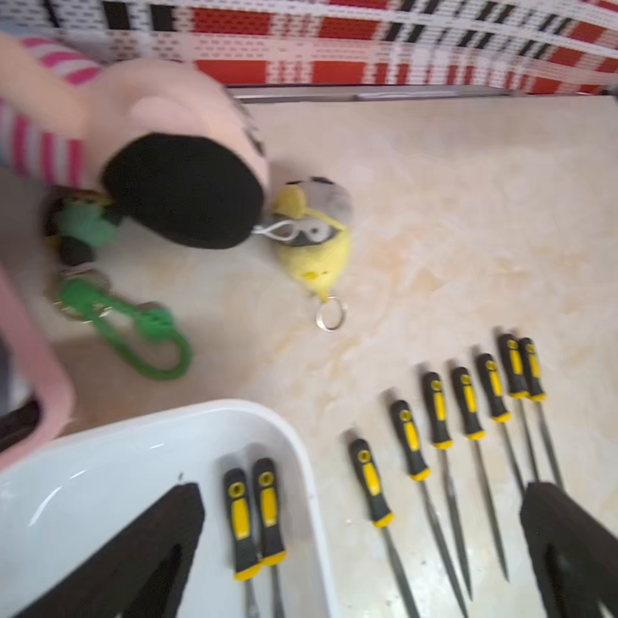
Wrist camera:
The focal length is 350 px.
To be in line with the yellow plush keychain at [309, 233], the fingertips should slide 3.7 centimetres left.
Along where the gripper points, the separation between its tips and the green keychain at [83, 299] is 14.0 centimetres.
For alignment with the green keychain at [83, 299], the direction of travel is left.
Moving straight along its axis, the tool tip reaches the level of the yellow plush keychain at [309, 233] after 18.8 centimetres.
